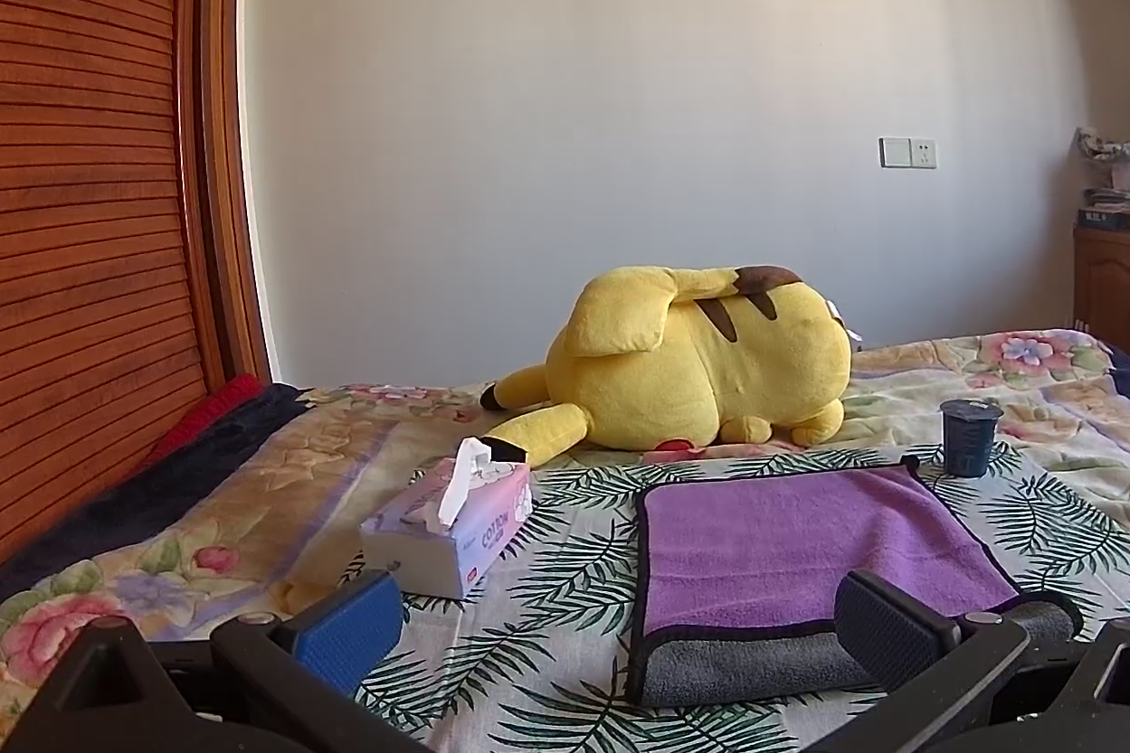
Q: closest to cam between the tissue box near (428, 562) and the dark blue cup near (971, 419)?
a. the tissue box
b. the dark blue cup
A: a
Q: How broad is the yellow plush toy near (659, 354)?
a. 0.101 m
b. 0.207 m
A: b
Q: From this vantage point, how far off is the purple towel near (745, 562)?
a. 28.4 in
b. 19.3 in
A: b
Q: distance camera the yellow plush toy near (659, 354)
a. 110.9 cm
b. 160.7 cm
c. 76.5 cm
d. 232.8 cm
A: c
